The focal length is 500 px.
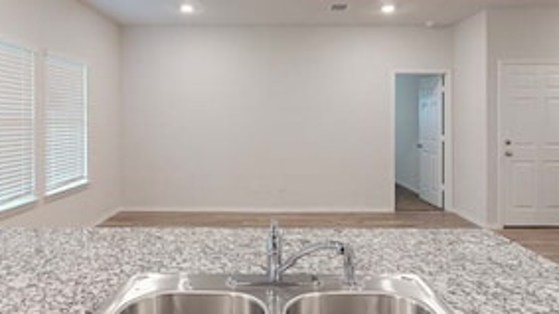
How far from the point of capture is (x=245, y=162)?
21.4 ft

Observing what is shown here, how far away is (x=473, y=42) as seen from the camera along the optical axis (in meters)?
5.87

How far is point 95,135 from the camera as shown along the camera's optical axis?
5.77 m

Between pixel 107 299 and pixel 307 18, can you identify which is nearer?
pixel 107 299

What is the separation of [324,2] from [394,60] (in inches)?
66.2

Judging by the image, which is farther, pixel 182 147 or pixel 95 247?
pixel 182 147

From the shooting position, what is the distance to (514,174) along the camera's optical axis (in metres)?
5.67

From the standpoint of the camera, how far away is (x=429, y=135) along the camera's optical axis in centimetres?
738

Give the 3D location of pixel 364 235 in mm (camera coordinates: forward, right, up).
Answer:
(1706, 282, -256)

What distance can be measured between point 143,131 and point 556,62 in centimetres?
498

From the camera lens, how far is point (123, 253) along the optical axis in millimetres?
1478

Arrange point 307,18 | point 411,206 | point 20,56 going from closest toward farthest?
point 20,56
point 307,18
point 411,206

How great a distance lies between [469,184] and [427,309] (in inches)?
212

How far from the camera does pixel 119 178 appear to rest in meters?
6.49

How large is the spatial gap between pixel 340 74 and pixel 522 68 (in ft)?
6.88

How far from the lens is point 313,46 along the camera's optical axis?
21.0 feet

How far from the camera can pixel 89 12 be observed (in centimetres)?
543

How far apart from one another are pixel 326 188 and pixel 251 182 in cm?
97

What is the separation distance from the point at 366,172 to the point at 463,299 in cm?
544

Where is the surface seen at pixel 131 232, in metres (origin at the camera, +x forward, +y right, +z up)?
(1.74, -0.51, -0.25)

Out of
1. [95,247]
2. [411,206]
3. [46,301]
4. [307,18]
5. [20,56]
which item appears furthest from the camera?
[411,206]

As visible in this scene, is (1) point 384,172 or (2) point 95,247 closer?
(2) point 95,247

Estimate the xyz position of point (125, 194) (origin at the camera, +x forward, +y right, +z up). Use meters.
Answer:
(6.56, -2.01, -0.46)
